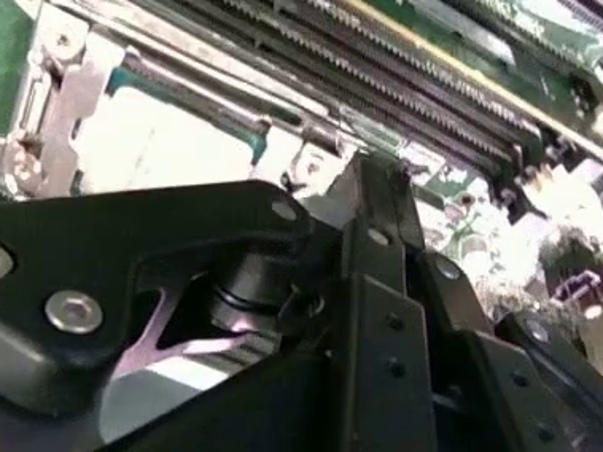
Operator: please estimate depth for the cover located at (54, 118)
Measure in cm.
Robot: approx. 17 cm
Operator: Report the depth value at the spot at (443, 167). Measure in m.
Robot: approx. 0.17 m
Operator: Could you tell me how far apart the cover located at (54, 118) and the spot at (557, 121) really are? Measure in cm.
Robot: approx. 12 cm
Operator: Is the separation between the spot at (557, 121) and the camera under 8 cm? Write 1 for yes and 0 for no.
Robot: 0
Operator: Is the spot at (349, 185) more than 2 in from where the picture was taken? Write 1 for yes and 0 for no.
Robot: 1
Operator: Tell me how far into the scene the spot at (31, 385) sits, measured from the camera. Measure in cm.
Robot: approx. 7 cm
